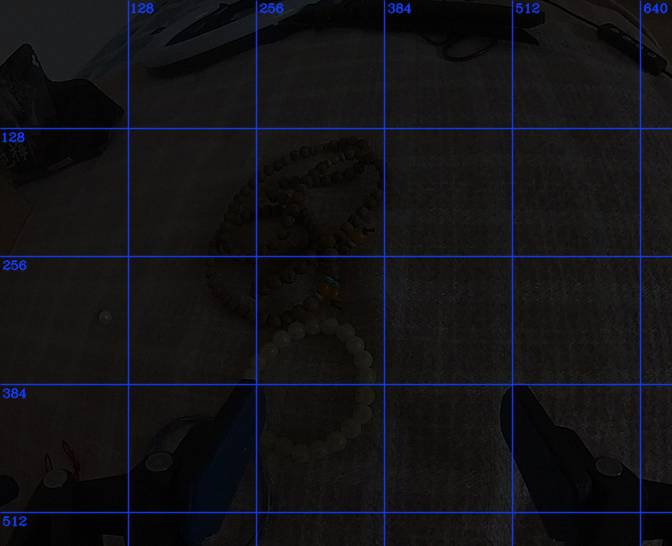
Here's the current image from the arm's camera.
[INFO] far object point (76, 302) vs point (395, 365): point (76, 302)
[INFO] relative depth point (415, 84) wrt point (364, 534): 4.9 inches
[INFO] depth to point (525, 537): 4.2 inches
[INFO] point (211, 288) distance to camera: 7.9 inches
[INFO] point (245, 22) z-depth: 13.0 inches
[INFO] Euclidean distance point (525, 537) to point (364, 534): 2.4 inches
